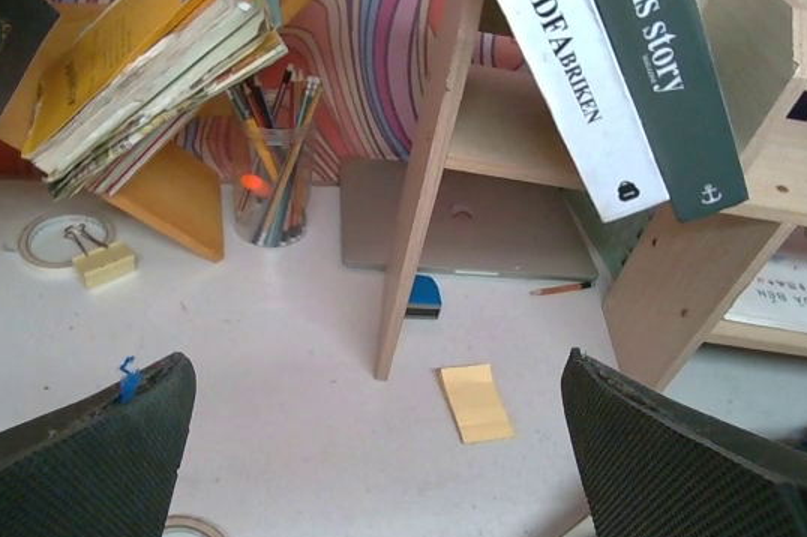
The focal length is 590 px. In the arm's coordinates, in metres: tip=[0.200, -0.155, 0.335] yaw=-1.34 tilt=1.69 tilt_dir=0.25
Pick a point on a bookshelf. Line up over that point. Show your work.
Bookshelf: at (785, 21)
Spot straight below the gripper: below the image
Offset right in the image ~ 0.235 m
Offset up in the image ~ 0.263 m
Image right, in the arm's axes = (cos(yaw), sin(yaw)) = (cos(-1.34), sin(-1.34)) = (0.229, -0.973)
Image up, in the arm's axes = (-sin(yaw), cos(yaw)) = (0.973, 0.229)
Move = offset right * image right + offset up * image up = 0.235 * (0.229, -0.973) + 0.263 * (0.973, 0.229) = (0.310, -0.168) m
New position = tip + move = (0.200, -0.155) + (0.310, -0.168) = (0.510, -0.323) m
Distance to move = sqrt(0.310**2 + (-0.168)**2) = 0.353 m
Lined up already (within 0.02 m)? 0.353 >= 0.02, so no
